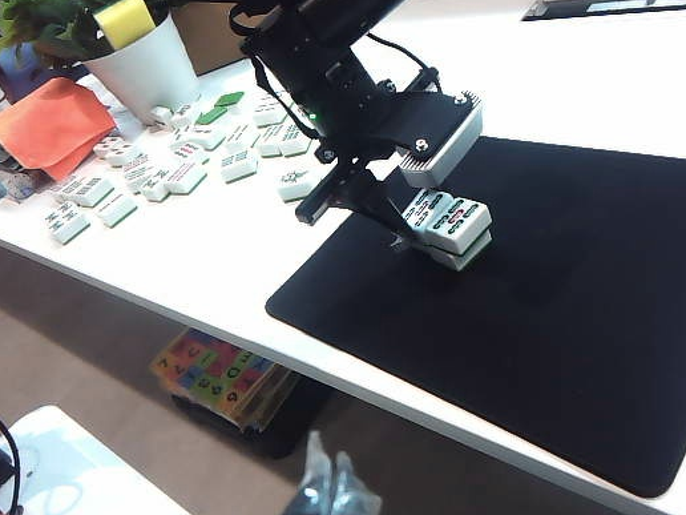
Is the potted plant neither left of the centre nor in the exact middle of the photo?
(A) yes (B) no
(B) no
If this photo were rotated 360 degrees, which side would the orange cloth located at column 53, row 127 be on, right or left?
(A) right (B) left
(B) left
